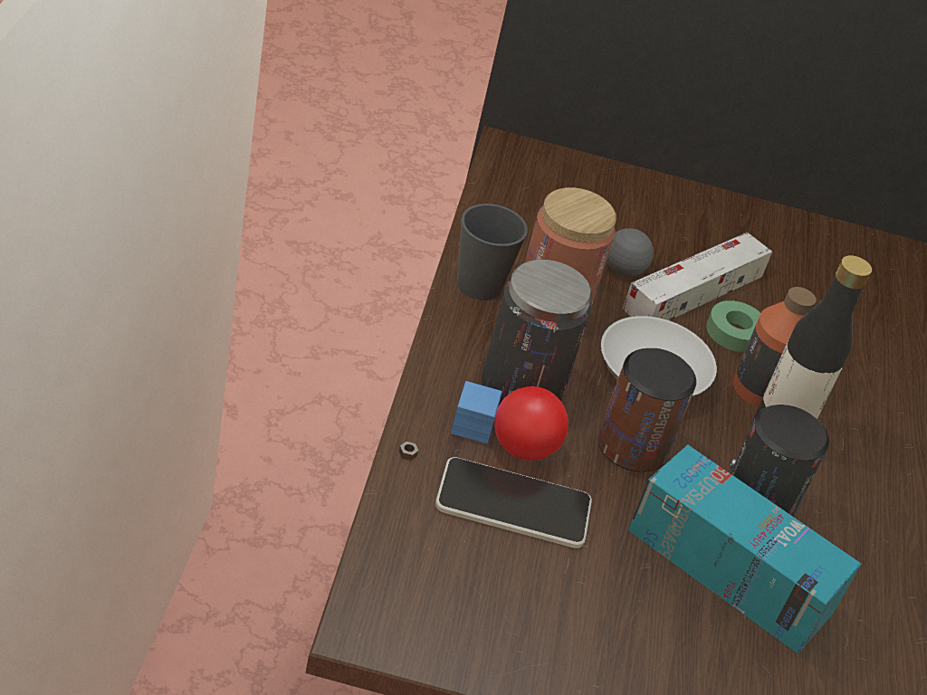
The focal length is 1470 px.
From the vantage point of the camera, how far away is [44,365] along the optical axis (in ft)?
4.370

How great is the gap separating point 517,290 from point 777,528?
1.095ft

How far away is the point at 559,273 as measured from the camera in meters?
1.466

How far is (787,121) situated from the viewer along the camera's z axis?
187.8cm

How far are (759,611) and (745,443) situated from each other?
167 millimetres

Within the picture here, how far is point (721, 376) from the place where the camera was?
1.621m

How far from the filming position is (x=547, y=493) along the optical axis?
4.686 feet

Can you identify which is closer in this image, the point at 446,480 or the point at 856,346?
the point at 446,480

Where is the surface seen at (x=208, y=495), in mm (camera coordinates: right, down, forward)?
(-421, 245, 2430)

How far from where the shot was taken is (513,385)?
58.54 inches

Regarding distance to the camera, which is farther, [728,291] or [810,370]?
[728,291]

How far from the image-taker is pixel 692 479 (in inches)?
54.51

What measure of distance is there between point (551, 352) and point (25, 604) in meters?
0.588

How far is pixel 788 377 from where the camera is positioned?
1.494m

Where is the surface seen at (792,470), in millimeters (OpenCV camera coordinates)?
(312, 116, 1395)

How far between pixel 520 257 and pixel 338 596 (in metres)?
0.554

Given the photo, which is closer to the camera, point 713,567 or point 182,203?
point 713,567
